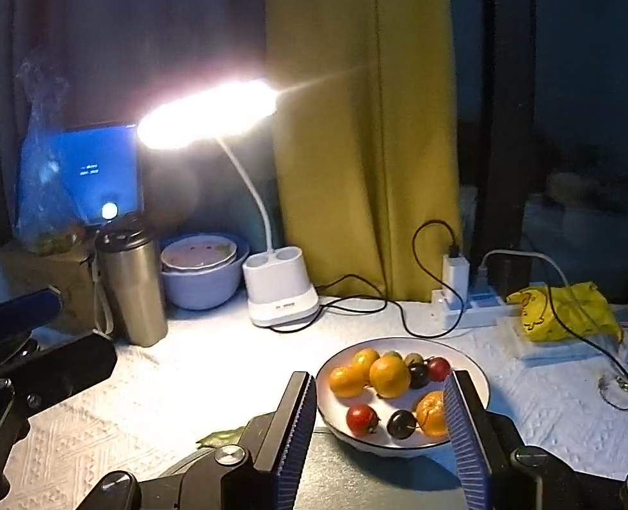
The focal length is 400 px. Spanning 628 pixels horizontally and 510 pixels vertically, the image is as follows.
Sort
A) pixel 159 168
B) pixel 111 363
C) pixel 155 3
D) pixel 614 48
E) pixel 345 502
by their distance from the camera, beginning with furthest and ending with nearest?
pixel 159 168
pixel 155 3
pixel 614 48
pixel 345 502
pixel 111 363

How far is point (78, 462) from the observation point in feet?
1.045

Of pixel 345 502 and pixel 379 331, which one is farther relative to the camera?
pixel 379 331

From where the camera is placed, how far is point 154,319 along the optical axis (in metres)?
0.507

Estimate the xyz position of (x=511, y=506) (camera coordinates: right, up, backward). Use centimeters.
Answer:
(3.8, -5.1, -6.0)

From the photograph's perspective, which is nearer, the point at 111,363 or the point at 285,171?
the point at 111,363

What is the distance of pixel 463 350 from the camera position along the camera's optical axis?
454mm

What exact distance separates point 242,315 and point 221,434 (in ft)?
0.773

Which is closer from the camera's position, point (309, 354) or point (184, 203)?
point (309, 354)

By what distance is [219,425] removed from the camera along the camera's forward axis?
37.6 centimetres

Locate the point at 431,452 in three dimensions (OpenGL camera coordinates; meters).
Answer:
(0.094, -0.166, -0.291)

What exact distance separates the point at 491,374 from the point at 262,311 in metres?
0.325

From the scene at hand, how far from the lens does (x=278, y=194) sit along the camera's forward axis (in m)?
0.587

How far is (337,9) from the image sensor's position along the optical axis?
399 mm

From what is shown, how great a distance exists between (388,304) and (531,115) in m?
0.358

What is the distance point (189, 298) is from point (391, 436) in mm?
363

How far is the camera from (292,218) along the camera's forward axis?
59.0cm

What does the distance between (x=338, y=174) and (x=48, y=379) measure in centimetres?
45.3

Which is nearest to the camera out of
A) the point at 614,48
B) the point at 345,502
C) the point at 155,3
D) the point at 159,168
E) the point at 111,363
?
the point at 111,363

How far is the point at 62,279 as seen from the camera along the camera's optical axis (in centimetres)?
48.3

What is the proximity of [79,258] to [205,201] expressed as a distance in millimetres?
254

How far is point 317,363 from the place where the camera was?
1.531 feet

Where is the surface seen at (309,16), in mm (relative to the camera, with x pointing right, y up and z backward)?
(-17, 289, -419)
